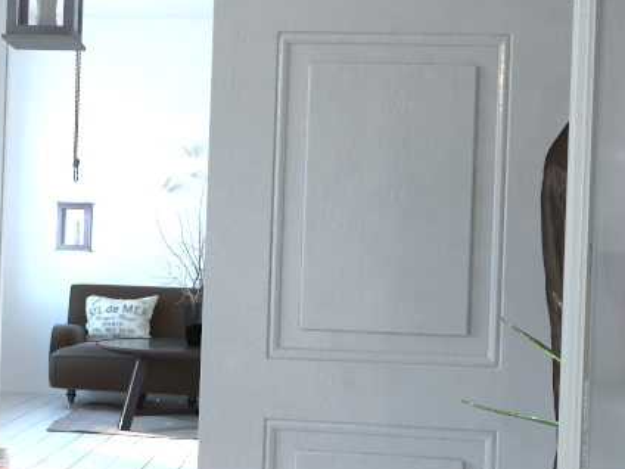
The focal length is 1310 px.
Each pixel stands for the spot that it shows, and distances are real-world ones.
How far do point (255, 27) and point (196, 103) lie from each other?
719cm

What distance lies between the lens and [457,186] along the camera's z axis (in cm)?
243

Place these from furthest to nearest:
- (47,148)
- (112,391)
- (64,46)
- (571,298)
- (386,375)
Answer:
(47,148) > (112,391) > (64,46) > (386,375) > (571,298)

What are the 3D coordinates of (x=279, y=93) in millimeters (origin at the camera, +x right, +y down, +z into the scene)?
(-63, -261, 2444)

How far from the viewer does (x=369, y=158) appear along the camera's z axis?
8.00ft

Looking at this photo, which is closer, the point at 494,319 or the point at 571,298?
the point at 571,298

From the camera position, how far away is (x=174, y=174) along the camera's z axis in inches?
376

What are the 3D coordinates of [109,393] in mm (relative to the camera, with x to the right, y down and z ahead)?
(-1491, 1171, 9540)

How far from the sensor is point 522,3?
7.99 feet

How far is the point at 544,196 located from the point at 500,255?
1.02ft

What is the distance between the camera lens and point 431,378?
2426 millimetres

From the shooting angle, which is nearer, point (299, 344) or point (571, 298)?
point (571, 298)

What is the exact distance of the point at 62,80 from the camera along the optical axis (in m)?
9.59

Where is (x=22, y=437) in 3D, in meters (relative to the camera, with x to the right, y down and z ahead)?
(-1.64, 1.15, 7.29)

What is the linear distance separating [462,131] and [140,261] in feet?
23.9

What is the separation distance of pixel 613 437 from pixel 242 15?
123 cm

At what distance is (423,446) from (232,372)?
0.37 metres

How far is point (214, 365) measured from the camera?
7.99ft

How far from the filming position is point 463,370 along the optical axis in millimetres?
2425

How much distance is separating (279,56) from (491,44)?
1.26ft

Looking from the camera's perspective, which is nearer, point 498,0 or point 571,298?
point 571,298

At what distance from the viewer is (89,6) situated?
362 inches

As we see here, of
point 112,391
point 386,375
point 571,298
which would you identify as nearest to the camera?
point 571,298
